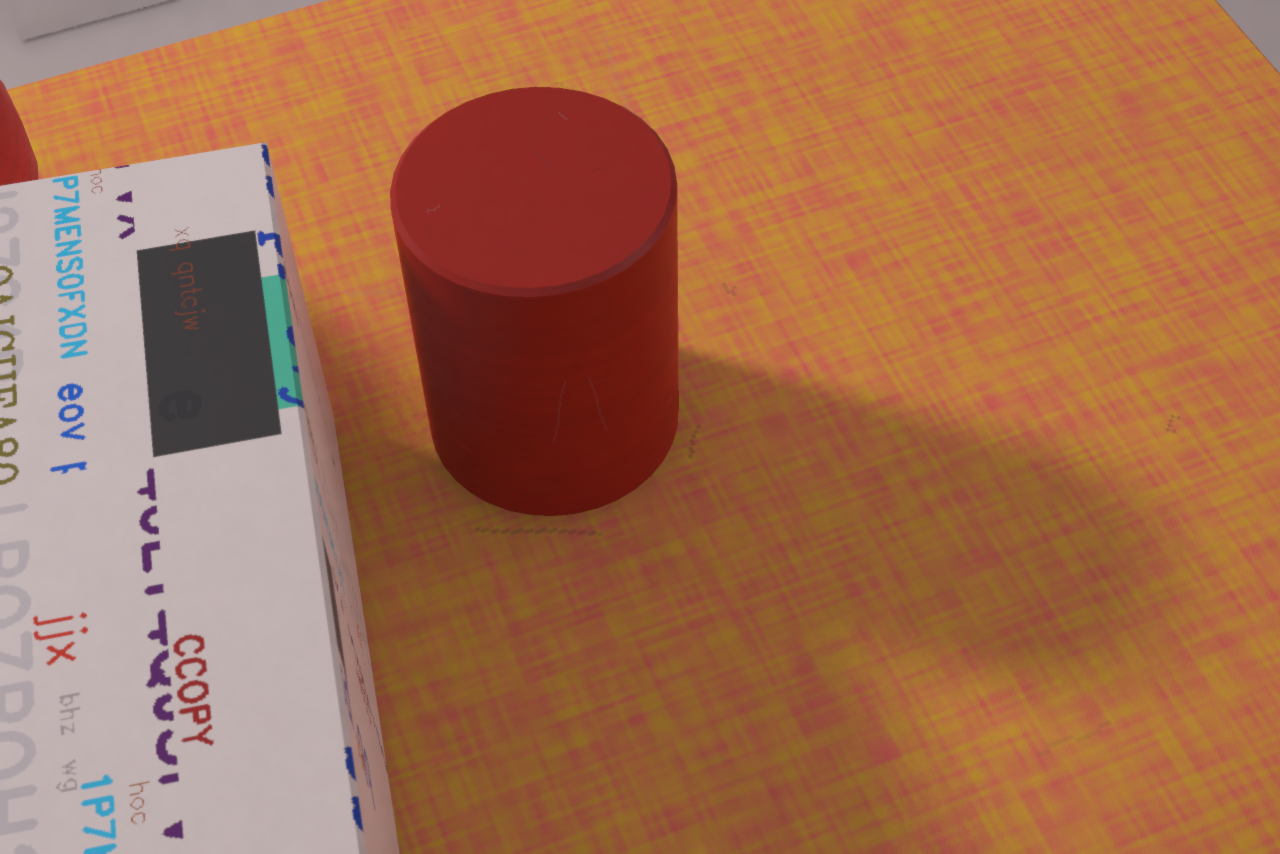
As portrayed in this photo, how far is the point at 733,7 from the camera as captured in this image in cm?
42.2

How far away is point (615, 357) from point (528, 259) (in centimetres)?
2.4

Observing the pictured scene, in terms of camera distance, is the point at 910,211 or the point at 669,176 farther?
the point at 910,211

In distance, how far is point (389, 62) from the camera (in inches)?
16.28

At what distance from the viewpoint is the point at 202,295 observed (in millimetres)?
281

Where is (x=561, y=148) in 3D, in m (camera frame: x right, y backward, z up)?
(-0.013, -0.312, 0.045)

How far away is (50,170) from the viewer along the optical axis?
0.396 meters

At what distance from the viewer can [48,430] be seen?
0.267 m

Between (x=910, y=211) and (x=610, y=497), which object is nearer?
(x=610, y=497)

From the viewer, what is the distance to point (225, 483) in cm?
26.1

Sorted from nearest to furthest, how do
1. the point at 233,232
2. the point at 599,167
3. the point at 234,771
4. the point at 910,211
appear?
the point at 234,771, the point at 233,232, the point at 599,167, the point at 910,211

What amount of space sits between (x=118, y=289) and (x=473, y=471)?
0.078 metres

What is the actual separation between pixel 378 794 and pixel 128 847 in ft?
0.172

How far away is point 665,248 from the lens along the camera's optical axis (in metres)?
0.306

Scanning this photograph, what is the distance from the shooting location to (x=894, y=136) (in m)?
0.397

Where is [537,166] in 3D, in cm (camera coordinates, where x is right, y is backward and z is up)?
(-1.6, -31.0, 4.1)

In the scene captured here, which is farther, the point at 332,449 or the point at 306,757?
the point at 332,449

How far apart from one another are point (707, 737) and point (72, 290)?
0.399ft

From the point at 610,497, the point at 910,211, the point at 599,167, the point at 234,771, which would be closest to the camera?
the point at 234,771

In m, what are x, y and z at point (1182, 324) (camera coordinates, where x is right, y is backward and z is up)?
(0.102, -0.367, 0.019)

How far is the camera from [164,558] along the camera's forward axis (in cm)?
25.4

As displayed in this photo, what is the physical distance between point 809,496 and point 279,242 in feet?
0.356

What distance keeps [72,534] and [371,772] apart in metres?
0.052
